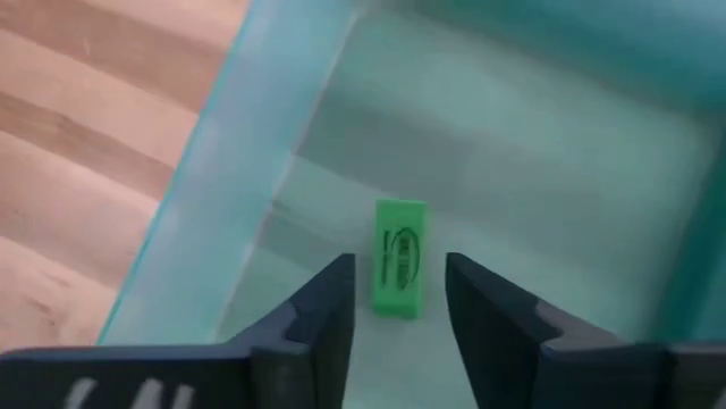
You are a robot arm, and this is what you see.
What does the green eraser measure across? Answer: roughly 2cm
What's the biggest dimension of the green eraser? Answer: It's 5cm long.
